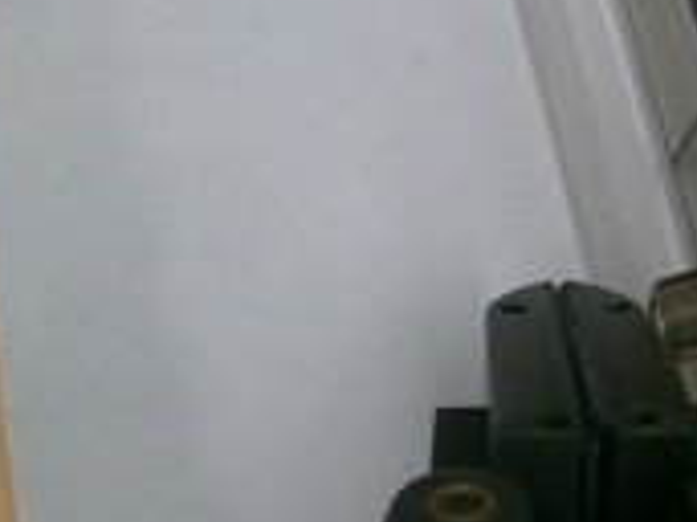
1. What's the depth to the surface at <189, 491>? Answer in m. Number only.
0.120
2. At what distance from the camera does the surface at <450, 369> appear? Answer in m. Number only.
0.119
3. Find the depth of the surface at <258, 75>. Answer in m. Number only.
0.133
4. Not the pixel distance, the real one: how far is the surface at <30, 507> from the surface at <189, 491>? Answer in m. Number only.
0.021
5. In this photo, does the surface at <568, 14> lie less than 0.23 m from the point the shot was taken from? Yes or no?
yes
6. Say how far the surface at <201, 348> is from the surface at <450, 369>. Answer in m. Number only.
0.034
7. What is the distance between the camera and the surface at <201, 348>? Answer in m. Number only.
0.125
